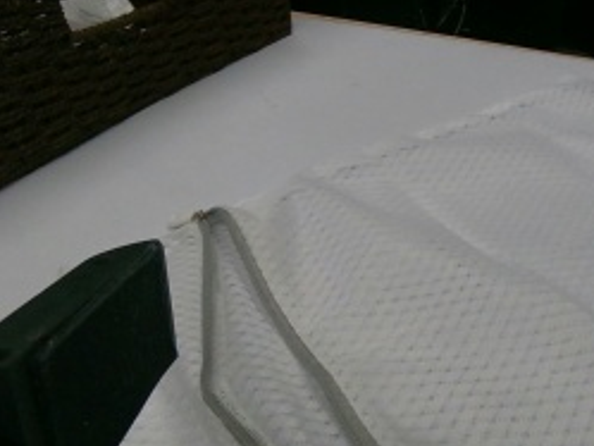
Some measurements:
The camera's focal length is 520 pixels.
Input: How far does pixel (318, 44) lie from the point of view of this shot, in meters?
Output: Roughly 0.508 m.
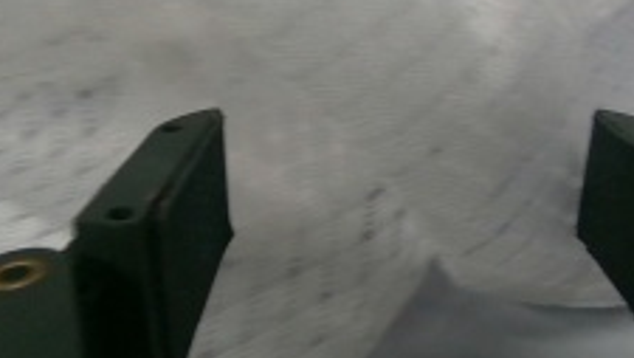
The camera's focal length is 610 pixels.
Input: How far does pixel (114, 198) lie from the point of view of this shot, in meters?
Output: Roughly 0.079 m.
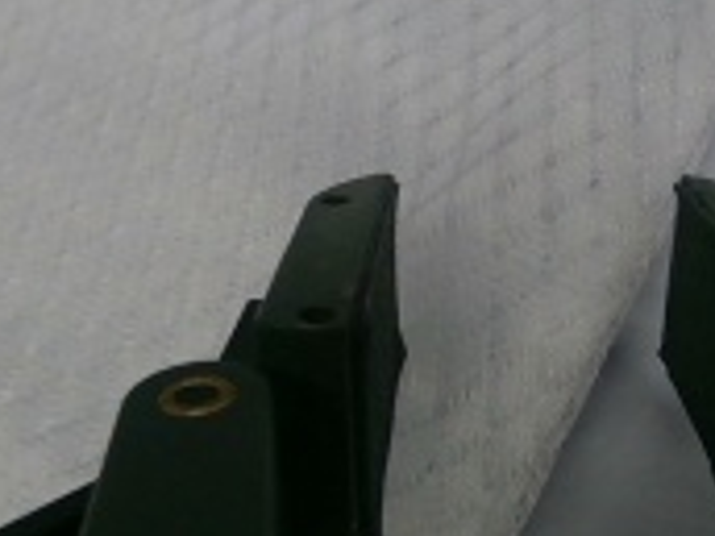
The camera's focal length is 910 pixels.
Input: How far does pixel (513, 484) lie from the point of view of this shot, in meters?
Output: Roughly 0.104 m.
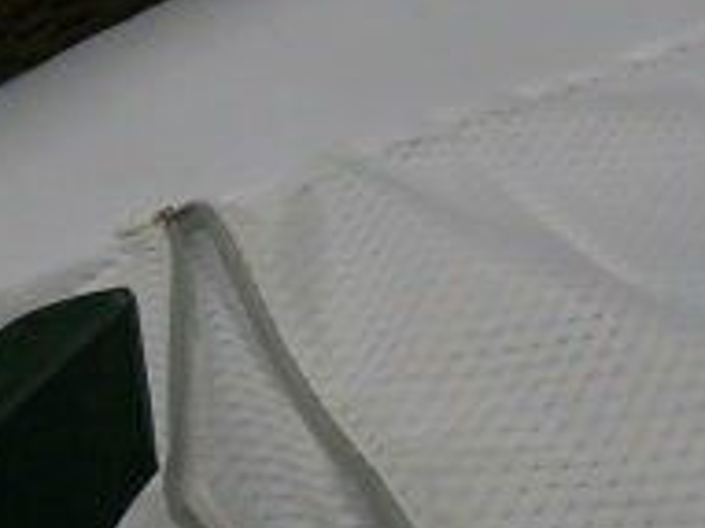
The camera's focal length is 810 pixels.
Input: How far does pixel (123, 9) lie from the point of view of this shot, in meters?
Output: Roughly 0.430 m.
